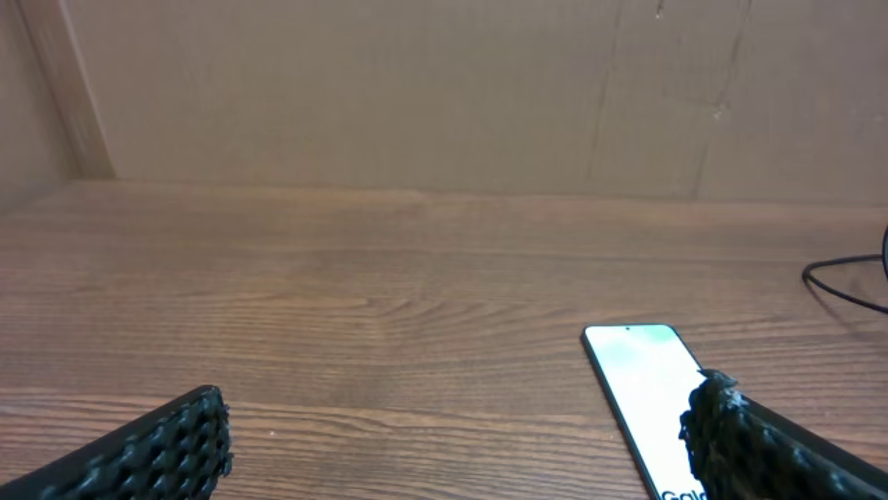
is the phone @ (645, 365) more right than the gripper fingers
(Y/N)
Y.
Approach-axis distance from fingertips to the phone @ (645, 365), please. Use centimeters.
18.7 centimeters.
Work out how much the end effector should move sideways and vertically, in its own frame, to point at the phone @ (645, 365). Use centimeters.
Right 14.7 centimeters; down 14.8 centimeters.
